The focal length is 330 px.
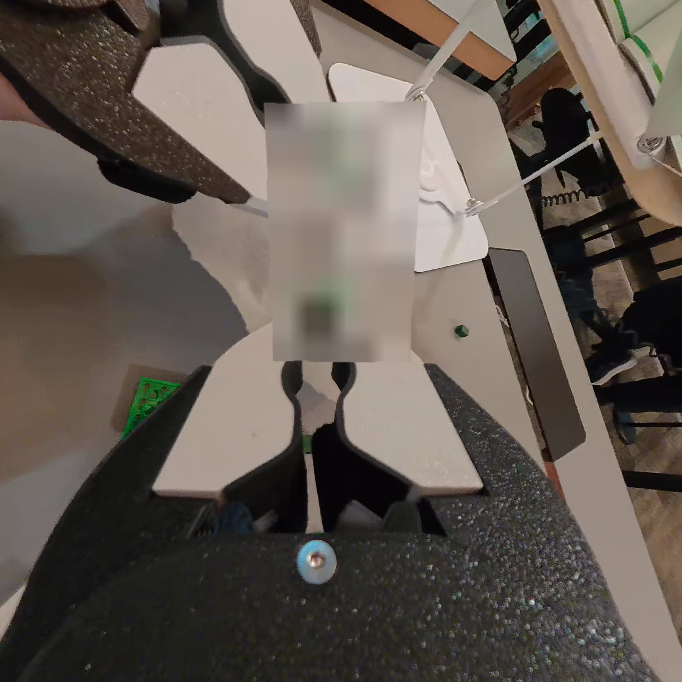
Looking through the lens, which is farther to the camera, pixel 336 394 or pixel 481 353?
pixel 481 353

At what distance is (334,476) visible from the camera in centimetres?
22.0

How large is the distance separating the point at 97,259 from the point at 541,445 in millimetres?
444

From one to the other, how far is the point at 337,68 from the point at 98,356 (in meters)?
0.342

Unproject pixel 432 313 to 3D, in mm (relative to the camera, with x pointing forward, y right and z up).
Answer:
(323, 87, 27)

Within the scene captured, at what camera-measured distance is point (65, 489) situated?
14.4cm

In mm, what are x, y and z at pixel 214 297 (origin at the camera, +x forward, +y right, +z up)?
(204, -81, 27)

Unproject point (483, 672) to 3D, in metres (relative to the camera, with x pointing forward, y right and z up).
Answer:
(0.042, 0.017, -0.040)

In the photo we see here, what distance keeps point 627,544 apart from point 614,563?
45 millimetres

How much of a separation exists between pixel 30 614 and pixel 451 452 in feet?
0.247

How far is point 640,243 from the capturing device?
1.509 metres

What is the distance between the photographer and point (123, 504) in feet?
0.195

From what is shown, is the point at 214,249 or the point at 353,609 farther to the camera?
the point at 214,249

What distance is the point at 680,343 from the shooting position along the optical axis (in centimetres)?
126.4

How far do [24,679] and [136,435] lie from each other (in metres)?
0.040

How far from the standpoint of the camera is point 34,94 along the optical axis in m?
0.064

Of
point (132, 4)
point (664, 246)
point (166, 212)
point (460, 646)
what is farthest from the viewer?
point (664, 246)

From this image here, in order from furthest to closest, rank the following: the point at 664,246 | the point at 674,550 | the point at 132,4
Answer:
the point at 664,246 > the point at 674,550 > the point at 132,4

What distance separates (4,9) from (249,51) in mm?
57

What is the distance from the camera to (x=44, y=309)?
15.3 centimetres

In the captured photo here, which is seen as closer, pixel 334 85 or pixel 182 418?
pixel 182 418

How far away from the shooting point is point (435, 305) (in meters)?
0.328

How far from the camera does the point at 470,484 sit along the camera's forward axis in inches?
2.62
